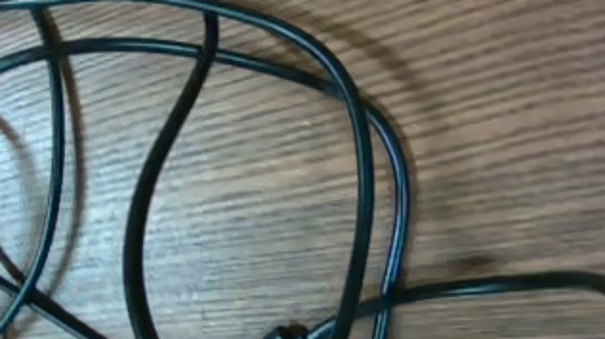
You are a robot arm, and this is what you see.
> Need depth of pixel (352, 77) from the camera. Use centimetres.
16 centimetres
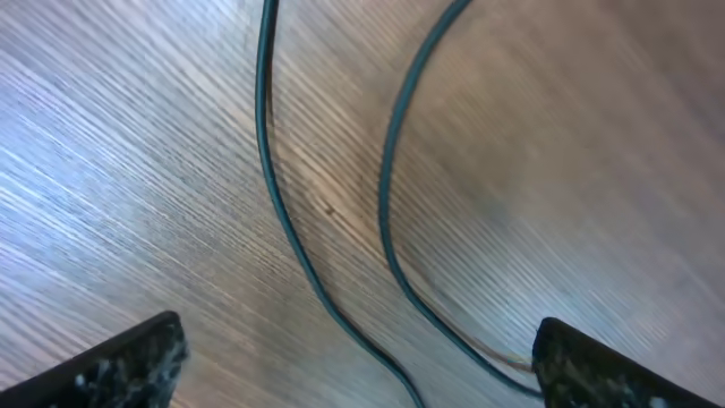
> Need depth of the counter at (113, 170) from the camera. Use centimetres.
15 centimetres
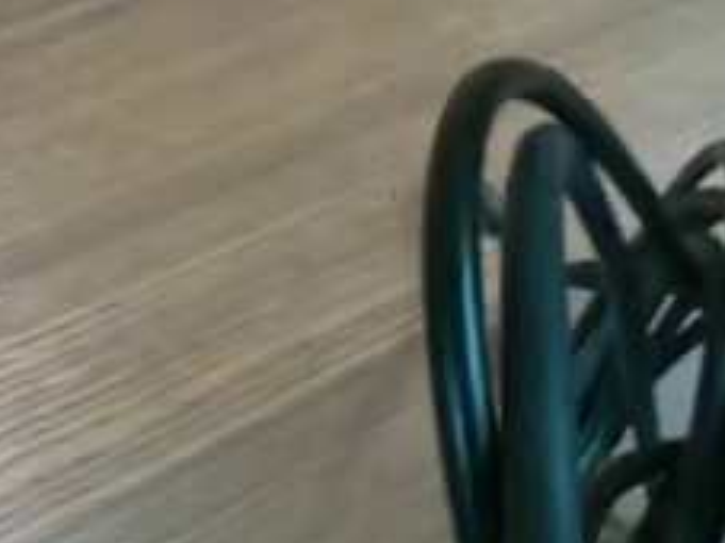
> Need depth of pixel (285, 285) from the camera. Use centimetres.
25 centimetres
